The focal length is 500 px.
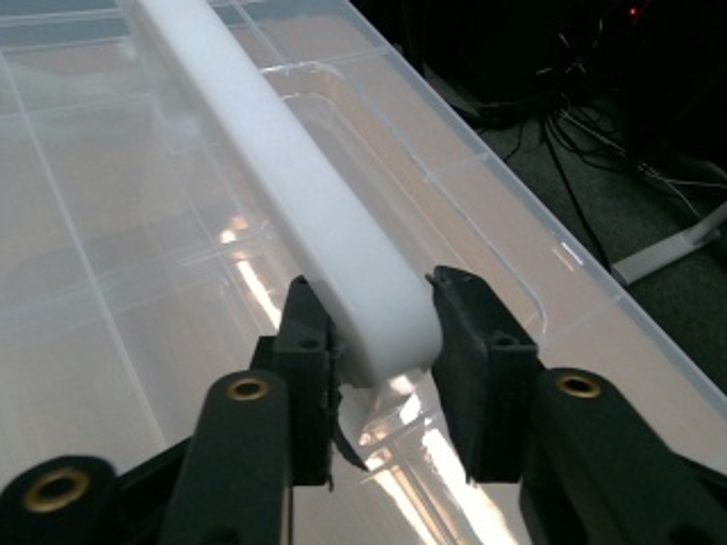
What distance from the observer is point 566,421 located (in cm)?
6.3

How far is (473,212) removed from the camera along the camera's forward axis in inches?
16.24

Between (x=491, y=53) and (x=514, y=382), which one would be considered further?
(x=491, y=53)

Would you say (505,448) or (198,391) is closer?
(505,448)

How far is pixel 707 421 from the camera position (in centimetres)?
35.2

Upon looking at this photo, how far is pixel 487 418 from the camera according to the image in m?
0.076

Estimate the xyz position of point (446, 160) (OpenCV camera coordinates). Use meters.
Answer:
(0.073, -0.100, 0.444)

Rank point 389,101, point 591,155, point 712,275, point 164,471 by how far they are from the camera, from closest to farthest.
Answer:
point 164,471 → point 389,101 → point 712,275 → point 591,155

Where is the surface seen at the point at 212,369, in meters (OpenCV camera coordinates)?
(-0.084, 0.053, 0.270)

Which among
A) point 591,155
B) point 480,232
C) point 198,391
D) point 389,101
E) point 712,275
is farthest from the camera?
point 591,155

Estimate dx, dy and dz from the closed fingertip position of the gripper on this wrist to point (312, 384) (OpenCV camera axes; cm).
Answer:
(-1.2, 1.0, -3.8)

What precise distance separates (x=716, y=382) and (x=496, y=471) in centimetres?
146.7

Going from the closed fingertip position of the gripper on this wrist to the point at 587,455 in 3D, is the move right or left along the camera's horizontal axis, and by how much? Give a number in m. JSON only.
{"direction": "right", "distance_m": 0.021}

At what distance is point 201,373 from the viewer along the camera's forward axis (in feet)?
0.875

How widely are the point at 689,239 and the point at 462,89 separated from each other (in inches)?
32.79

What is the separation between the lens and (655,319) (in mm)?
1322

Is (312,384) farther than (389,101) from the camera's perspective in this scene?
No

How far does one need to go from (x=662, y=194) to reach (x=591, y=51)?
521 mm

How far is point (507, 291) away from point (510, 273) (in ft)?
0.059

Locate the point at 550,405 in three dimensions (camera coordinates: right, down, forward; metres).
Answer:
(0.025, 0.018, 0.066)

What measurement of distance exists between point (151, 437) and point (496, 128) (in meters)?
1.582

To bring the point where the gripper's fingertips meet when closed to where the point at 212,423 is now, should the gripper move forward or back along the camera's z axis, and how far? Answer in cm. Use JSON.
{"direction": "back", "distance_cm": 5.1}

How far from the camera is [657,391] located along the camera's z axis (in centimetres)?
35.7

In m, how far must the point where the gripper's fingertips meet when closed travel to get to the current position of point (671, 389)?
0.337

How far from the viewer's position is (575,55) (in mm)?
1592

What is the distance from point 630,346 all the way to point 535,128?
1.456 m

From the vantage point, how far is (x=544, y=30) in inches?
55.41
